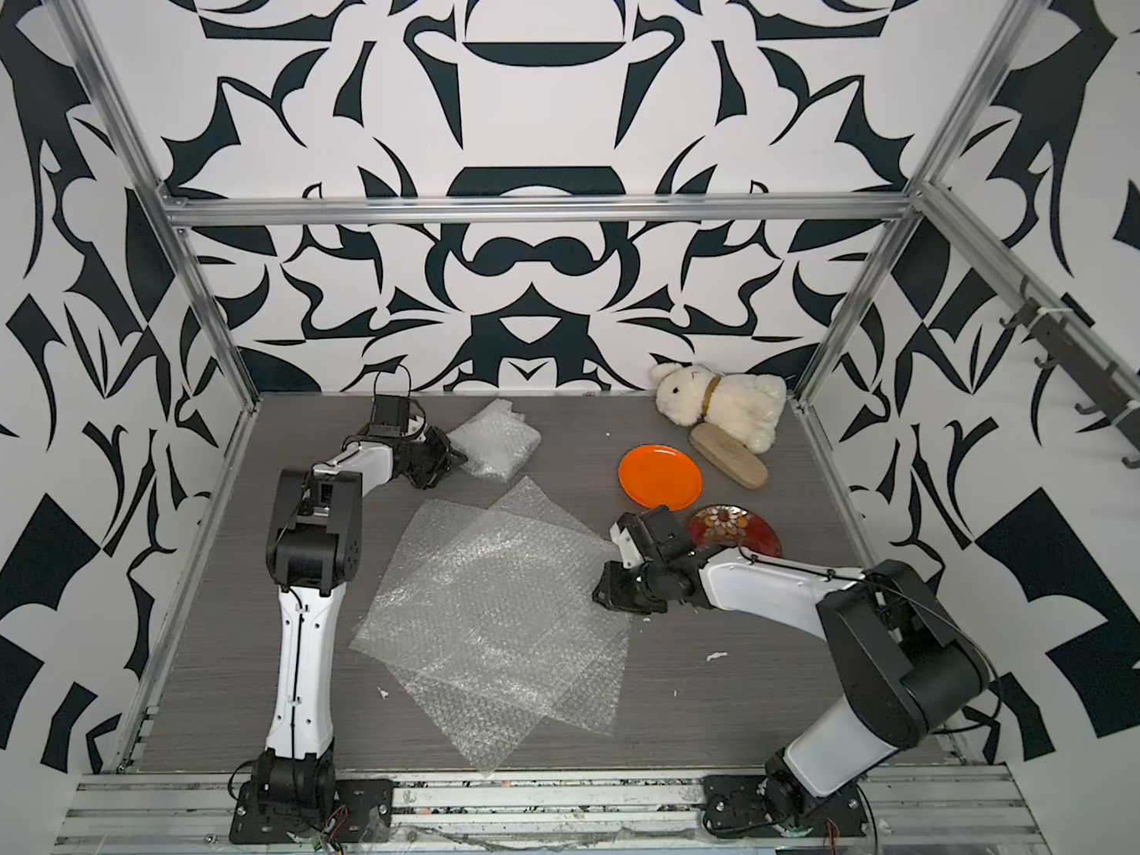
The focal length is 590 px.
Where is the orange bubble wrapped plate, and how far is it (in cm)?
(661, 477), 108.8 cm
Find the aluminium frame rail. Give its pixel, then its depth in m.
(645, 201), 0.963 m
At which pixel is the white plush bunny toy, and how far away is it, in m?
(746, 407), 1.093 m
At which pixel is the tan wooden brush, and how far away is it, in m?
(731, 456), 1.092 m
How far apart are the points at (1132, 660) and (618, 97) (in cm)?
91.0
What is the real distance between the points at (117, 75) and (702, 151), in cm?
84.0
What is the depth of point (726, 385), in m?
1.12
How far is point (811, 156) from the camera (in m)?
0.90
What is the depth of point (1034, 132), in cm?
77.2
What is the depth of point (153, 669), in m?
0.92
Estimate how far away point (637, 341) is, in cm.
117.4
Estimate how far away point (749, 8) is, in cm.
75.2
